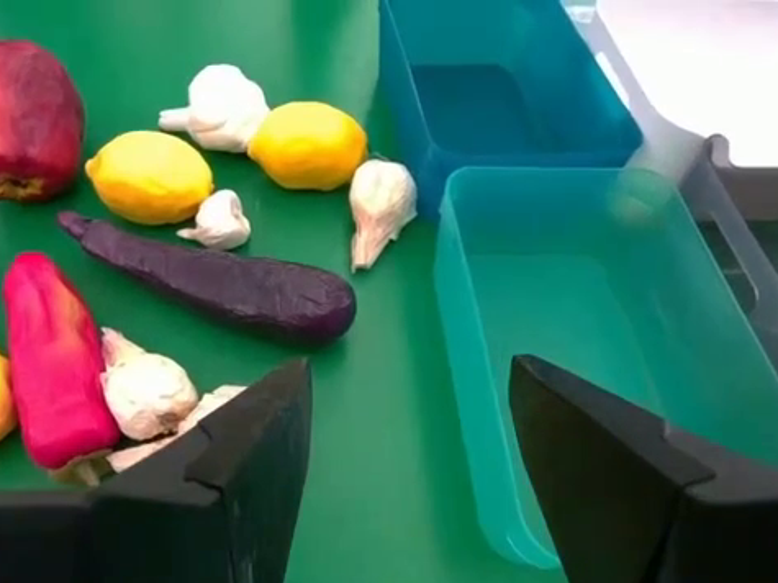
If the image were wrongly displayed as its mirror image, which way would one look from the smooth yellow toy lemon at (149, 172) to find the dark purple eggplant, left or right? left
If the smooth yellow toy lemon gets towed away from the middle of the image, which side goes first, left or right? left
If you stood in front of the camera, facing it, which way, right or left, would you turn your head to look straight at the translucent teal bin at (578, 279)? left
